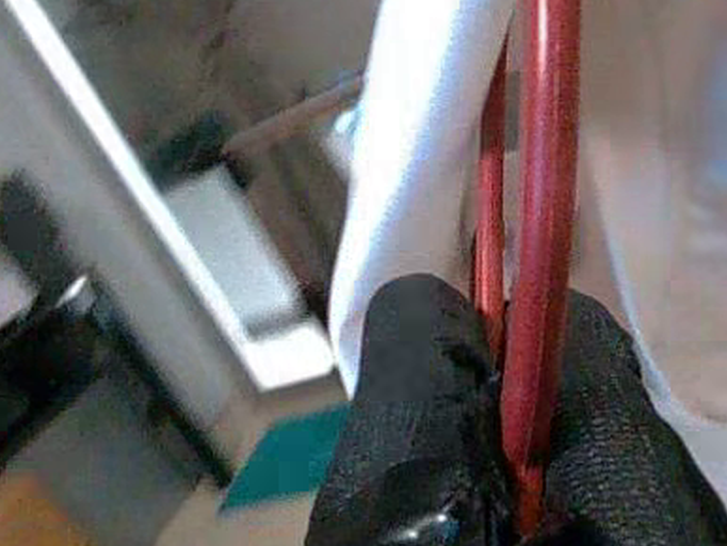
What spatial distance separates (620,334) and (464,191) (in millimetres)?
34

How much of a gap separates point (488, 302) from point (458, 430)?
1.21 inches

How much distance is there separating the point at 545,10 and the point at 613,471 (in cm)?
3.6

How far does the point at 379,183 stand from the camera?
0.104 meters

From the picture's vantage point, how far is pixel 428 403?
0.065 meters

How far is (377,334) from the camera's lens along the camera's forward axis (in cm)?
8.1

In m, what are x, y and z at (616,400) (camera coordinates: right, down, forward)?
(0.022, 0.011, 0.064)

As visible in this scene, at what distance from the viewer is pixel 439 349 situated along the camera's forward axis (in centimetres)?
7.2

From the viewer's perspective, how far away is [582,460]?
0.198ft

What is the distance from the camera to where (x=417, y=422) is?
0.210 ft

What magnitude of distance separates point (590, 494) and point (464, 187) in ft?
0.171

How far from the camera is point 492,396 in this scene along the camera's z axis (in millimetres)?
68

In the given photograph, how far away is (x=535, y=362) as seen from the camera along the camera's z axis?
0.063 m

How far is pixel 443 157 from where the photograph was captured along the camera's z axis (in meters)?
0.099

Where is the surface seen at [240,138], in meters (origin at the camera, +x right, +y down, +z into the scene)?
(-0.126, -0.139, 0.793)

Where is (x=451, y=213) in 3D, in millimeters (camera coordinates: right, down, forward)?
(12, -8, 103)
